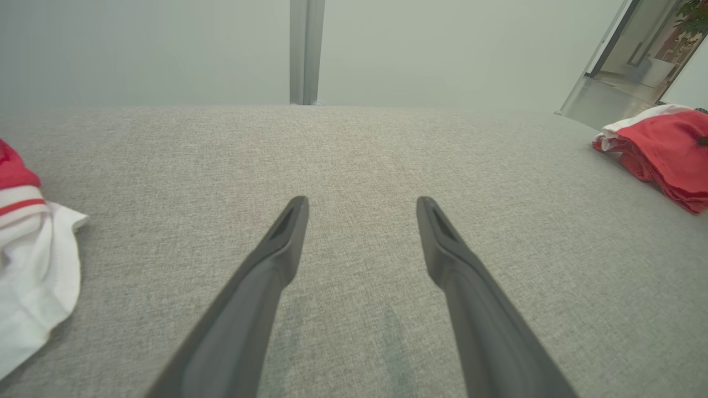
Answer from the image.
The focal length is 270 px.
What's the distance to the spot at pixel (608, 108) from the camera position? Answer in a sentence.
The spot at pixel (608, 108) appears at a camera distance of 244.1 cm.
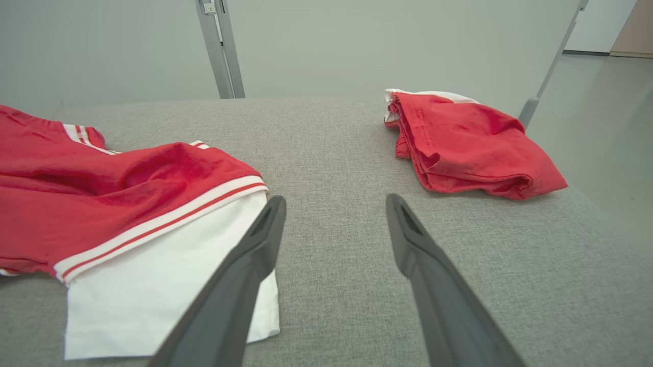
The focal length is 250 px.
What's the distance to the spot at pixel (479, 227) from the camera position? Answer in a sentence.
The spot at pixel (479, 227) appears at a camera distance of 21.5 cm.
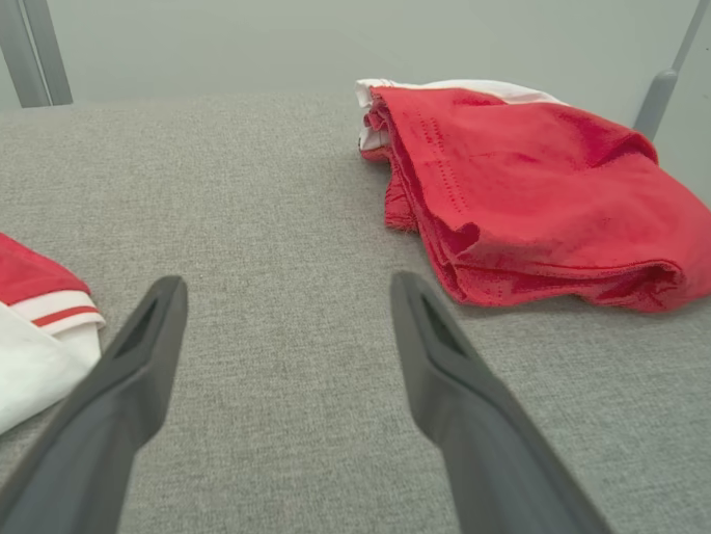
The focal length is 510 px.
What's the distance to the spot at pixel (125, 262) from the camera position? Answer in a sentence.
The spot at pixel (125, 262) appears at a camera distance of 23.4 cm.
